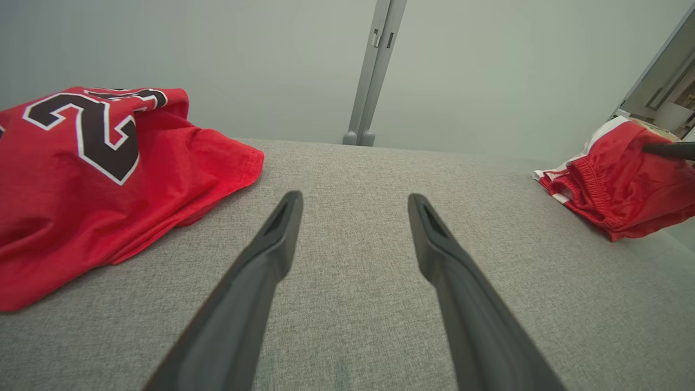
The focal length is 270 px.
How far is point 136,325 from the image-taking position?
5.67 inches

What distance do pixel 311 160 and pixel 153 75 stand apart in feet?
1.24

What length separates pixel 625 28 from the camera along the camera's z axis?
0.66 meters

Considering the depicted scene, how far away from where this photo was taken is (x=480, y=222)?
0.29 meters

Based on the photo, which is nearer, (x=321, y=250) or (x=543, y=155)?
(x=321, y=250)

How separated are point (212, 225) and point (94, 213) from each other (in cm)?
7.2

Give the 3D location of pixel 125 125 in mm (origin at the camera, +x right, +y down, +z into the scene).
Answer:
(-142, -40, 166)

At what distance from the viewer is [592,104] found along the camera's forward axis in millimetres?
813

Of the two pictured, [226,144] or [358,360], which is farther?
[226,144]

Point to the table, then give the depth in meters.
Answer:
(355,201), 0.269 meters

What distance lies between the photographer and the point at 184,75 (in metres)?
0.49

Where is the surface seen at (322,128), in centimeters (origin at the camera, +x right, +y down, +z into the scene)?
(-6.2, -15.1, 68.2)

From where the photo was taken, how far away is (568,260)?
271mm

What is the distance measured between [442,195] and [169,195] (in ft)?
0.89

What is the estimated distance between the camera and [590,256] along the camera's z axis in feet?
0.94

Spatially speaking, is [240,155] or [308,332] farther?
[240,155]

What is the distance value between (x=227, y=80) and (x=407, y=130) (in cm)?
47.2

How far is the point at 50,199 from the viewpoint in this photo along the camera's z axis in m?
0.14
